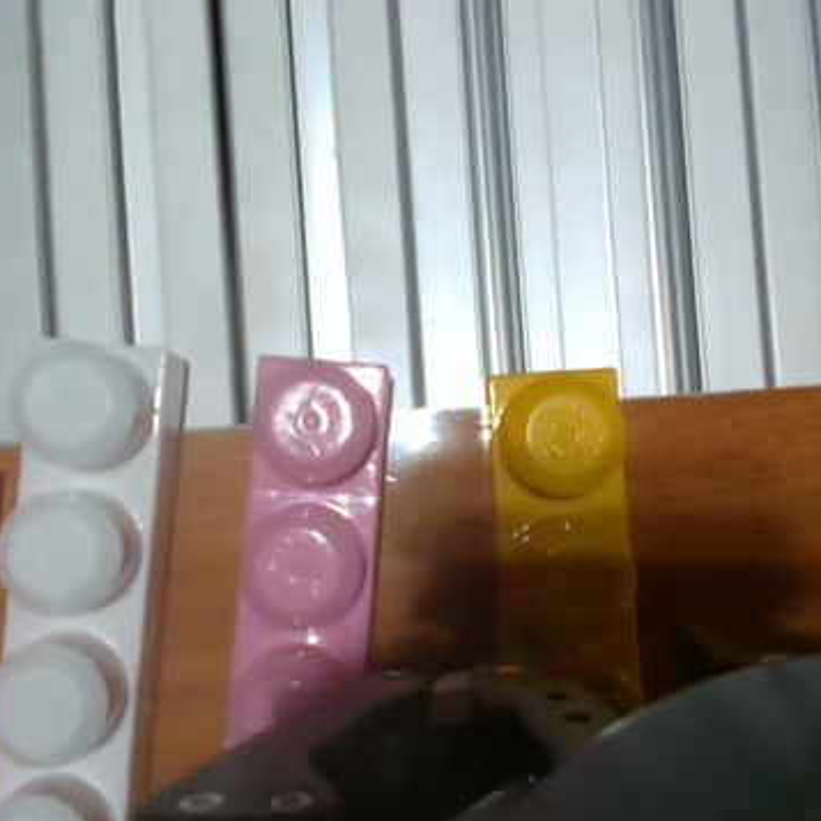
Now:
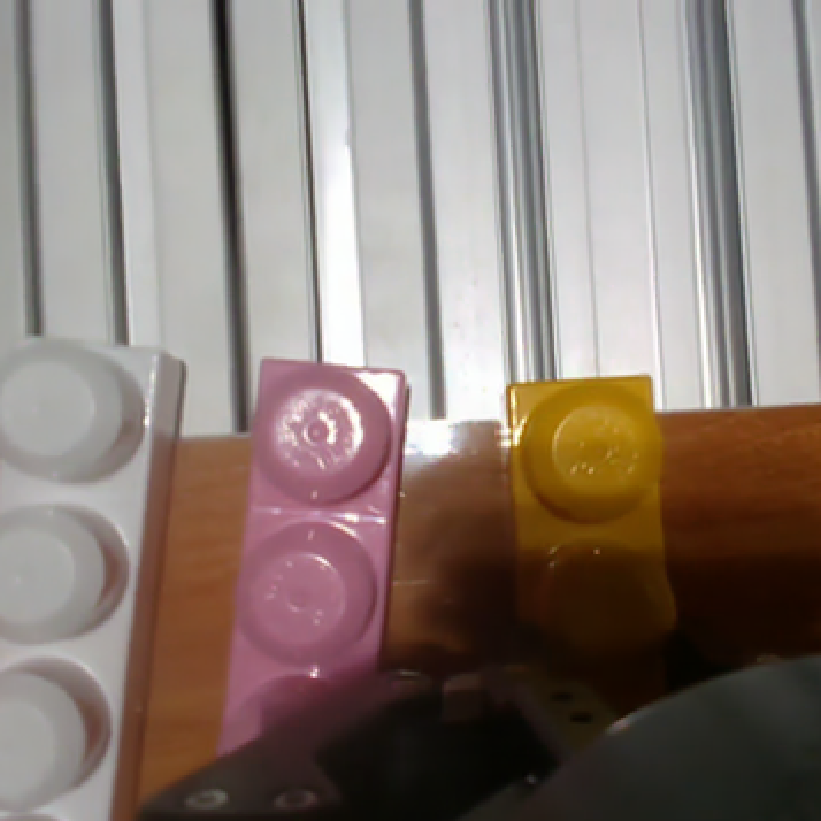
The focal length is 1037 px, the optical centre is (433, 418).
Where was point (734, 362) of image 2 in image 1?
[686, 349]
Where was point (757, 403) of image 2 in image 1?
[707, 388]
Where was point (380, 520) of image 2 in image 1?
[368, 500]
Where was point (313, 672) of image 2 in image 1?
[311, 638]
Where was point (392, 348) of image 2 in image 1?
[376, 343]
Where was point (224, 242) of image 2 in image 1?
[220, 248]
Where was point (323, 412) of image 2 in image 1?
[315, 403]
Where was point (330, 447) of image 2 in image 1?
[322, 434]
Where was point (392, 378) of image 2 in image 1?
[377, 371]
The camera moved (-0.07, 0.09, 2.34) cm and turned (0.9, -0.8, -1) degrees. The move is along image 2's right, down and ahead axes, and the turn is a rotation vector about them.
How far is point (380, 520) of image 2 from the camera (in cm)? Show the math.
Match in image 1: (368, 500)
Lens distortion: small
Without the rotation = (368, 500) rotated by (-0.9, 0.8, 1) degrees = (381, 515)
Parallax in y = 515 - 520 = -5 px, too small to triangulate
Estimated depth: about 21.7 cm
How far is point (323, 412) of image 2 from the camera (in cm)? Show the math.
Match in image 1: (315, 403)
Lens distortion: small
Without the rotation = (315, 403) rotated by (-0.9, 0.8, 1) degrees = (330, 417)
Parallax in x = 330 - 323 = 7 px, too small to triangulate
Estimated depth: about 20.4 cm
